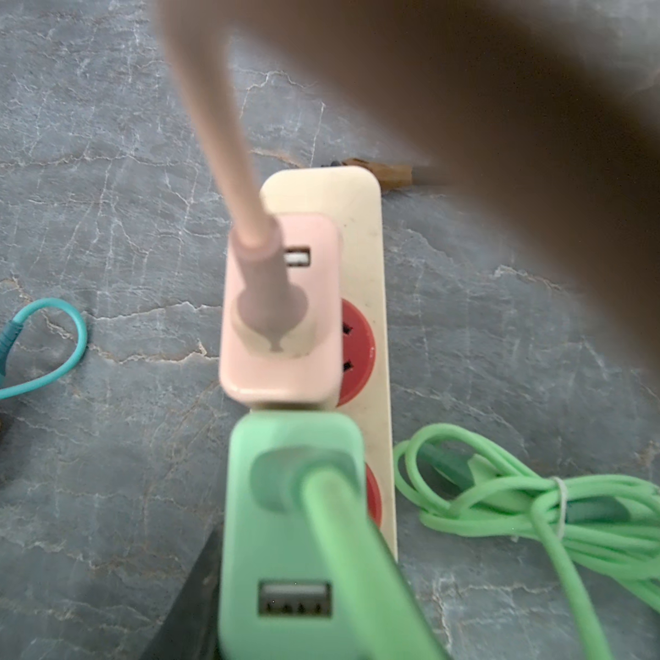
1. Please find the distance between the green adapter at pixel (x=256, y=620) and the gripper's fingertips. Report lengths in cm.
Estimated at 3.4 cm.
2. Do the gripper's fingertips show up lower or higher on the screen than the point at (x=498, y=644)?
The gripper's fingertips are higher in the image.
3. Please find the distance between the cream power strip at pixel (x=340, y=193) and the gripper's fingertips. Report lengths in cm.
Estimated at 10.4 cm.
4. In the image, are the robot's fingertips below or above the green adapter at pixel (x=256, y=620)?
In the image, the robot's fingertips are above the green adapter at pixel (x=256, y=620).
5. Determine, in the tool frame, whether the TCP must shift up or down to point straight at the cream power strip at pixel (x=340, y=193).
Move the gripper up.
